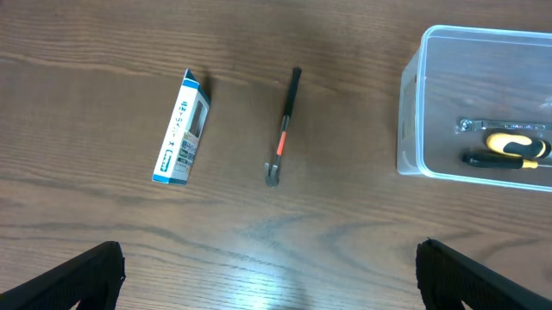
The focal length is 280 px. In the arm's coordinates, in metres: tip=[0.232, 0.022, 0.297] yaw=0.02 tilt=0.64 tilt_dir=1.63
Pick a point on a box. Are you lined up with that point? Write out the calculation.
Box: at (183, 136)
Spot straight below the gripper: (283, 219)
Gap right in the picture ≈ -0.124 m
Gap up in the picture ≈ 0.102 m
Picture right, in the arm's axes = (cos(yaw), sin(yaw)) = (cos(0.02), sin(0.02)) = (1.000, 0.020)
Picture up, in the arm's axes = (-sin(yaw), cos(yaw)) = (-0.020, 1.000)
Move = gap right * picture right + gap up * picture up = -0.124 * (1.000, 0.020) + 0.102 * (-0.020, 1.000) = (-0.126, 0.100) m
Goal = tip + move = (0.232, 0.022) + (-0.126, 0.100) = (0.106, 0.122) m
Length of the move = sqrt((-0.126)^2 + 0.100^2) = 0.161 m
Lined up (within 0.02 m)? 0.161 >= 0.02, so no
